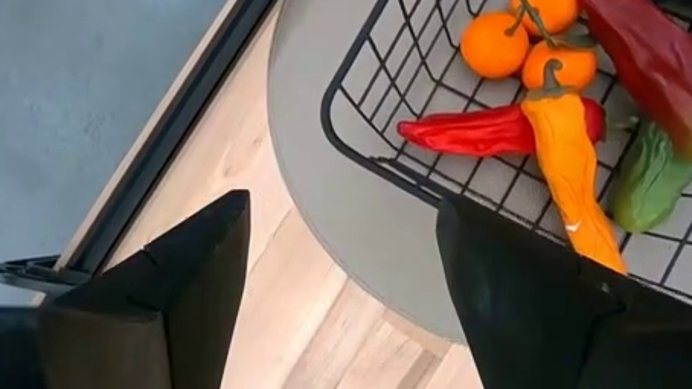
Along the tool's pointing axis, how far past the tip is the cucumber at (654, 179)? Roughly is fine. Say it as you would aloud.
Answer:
One hundred sixty-nine millimetres.
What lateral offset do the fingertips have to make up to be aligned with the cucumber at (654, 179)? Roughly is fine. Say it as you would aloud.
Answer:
Two hundred one millimetres to the right.
